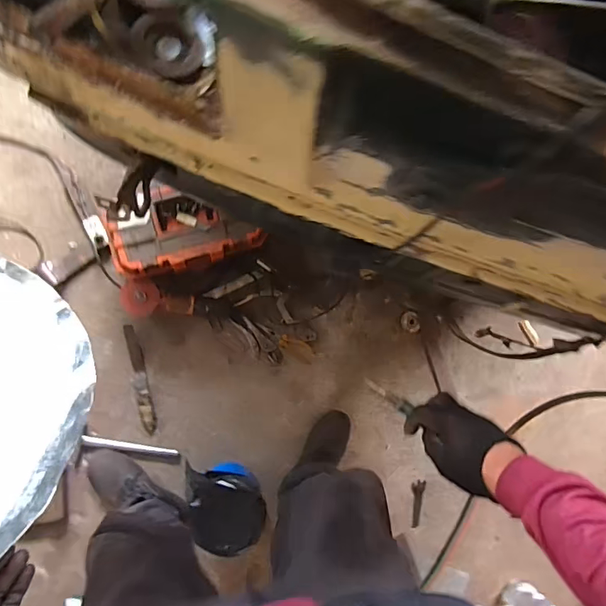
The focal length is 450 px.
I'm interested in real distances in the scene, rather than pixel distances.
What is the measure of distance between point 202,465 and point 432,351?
0.804m

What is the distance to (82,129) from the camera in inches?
22.18

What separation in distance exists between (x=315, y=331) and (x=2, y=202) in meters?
0.978

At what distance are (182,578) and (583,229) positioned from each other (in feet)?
2.616

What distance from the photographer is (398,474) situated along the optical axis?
4.723ft

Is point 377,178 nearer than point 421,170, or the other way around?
point 421,170

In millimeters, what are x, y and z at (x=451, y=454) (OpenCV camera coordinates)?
(175, 179, 536)

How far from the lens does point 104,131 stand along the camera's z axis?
0.544m

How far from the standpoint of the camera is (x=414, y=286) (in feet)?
4.754

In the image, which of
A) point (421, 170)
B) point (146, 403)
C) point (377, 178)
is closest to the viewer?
point (421, 170)

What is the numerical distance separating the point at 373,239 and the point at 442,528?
123.8 cm

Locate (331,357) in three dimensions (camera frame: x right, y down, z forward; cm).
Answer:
(8.9, 17.0, 141.7)

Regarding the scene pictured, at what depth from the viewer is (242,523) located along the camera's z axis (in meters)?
1.136

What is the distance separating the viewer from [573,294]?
0.606 meters

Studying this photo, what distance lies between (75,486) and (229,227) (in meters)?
0.863

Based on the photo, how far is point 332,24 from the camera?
35.3 cm

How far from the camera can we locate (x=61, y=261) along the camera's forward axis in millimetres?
1285

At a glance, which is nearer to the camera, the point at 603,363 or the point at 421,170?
the point at 421,170

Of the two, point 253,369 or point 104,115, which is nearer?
point 104,115

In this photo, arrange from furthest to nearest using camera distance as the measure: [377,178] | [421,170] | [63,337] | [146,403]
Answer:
[146,403] → [63,337] → [377,178] → [421,170]

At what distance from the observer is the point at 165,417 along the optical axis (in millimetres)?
1327

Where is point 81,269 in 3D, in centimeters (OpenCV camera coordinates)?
(-62.7, -9.5, 128.5)

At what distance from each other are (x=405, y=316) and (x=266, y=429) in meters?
0.563
